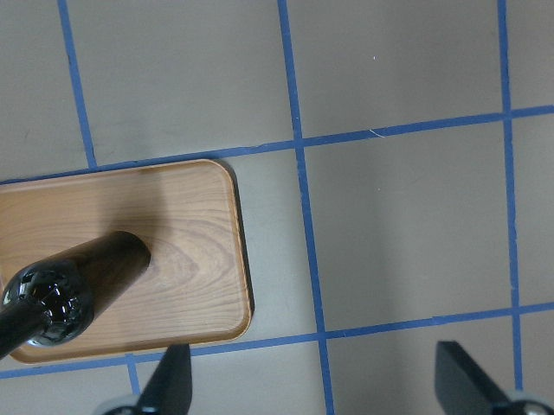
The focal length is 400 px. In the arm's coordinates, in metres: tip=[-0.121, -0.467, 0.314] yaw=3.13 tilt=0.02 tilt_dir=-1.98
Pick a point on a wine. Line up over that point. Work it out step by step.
Wine: pixel (54, 297)
Where the gripper would land: (290, 230)
Error right in the picture ≈ -0.183 m
Error up in the picture ≈ -0.020 m
Picture right, in the arm's axes = (cos(yaw), sin(yaw)) = (cos(3.13), sin(3.13)) = (-1.000, 0.012)
Picture up, in the arm's axes = (-sin(yaw), cos(yaw)) = (-0.012, -1.000)
Move = error right · picture right + error up · picture up = -0.183 · (-1.000, 0.012) + (-0.020) · (-0.012, -1.000) = (0.183, 0.018) m
New position = tip + move = (-0.121, -0.467) + (0.183, 0.018) = (0.062, -0.449) m
Distance to move = √(0.183² + 0.018²) = 0.184 m
Lined up before the move (within 0.02 m)? 0.184 ≥ 0.02, so no
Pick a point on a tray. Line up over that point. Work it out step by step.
Tray: pixel (191, 297)
Where the gripper would land: (290, 230)
Error right in the picture ≈ -0.123 m
Error up in the picture ≈ -0.082 m
Picture right, in the arm's axes = (cos(yaw), sin(yaw)) = (cos(3.13), sin(3.13)) = (-1.000, 0.012)
Picture up, in the arm's axes = (-sin(yaw), cos(yaw)) = (-0.012, -1.000)
Move = error right · picture right + error up · picture up = -0.123 · (-1.000, 0.012) + (-0.082) · (-0.012, -1.000) = (0.124, 0.081) m
New position = tip + move = (-0.121, -0.467) + (0.124, 0.081) = (0.003, -0.386) m
Distance to move = √(0.124² + 0.081²) = 0.148 m
Lined up before the move (within 0.02 m)? 0.148 ≥ 0.02, so no
